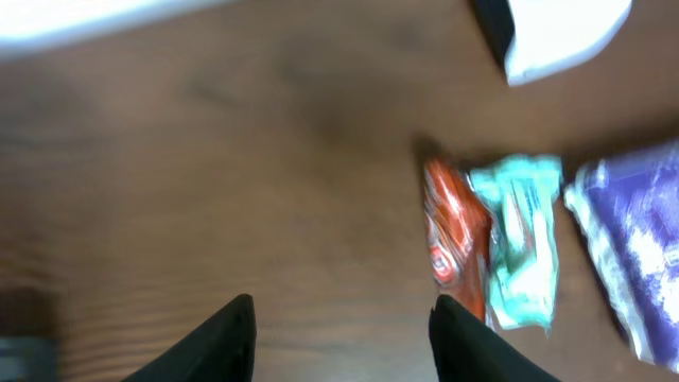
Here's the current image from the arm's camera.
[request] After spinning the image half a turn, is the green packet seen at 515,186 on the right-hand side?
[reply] no
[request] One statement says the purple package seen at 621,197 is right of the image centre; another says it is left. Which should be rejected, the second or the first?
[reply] the second
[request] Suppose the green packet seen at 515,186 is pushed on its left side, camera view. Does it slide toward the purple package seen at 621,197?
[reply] yes
